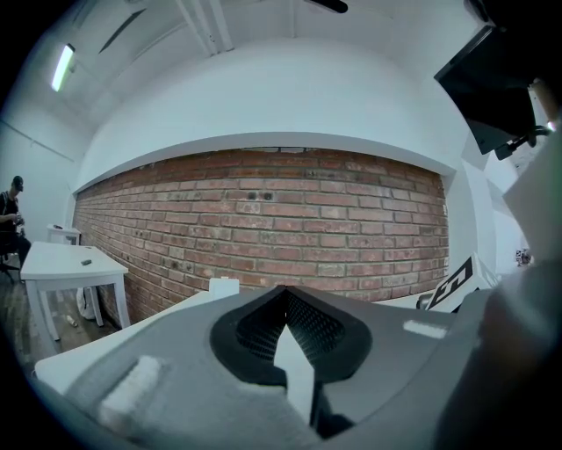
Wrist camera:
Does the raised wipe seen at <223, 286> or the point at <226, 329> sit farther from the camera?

the raised wipe seen at <223, 286>

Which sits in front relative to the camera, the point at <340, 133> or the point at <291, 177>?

the point at <340, 133>

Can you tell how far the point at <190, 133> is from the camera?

47.6 centimetres

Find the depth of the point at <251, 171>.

57.2 centimetres

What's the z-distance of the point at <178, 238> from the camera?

55.5 centimetres

